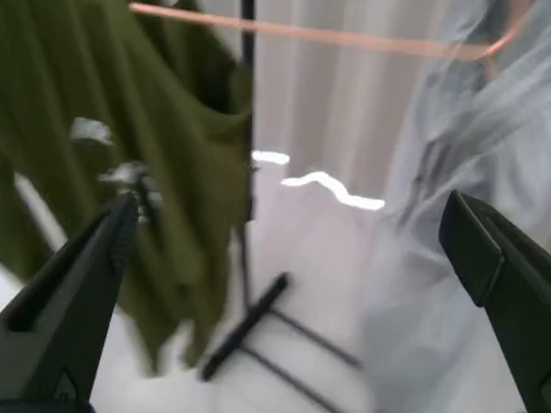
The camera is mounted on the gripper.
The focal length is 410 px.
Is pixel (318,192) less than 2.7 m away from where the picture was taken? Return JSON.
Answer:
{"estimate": true}
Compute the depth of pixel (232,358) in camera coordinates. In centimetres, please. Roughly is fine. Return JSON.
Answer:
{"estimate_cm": 111}
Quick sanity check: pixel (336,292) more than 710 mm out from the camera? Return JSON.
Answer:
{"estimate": true}
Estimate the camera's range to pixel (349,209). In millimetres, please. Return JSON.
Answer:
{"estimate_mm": 1540}
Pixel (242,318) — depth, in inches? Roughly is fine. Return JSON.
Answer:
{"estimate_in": 47}
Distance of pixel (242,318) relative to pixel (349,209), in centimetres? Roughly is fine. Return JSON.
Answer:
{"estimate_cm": 60}
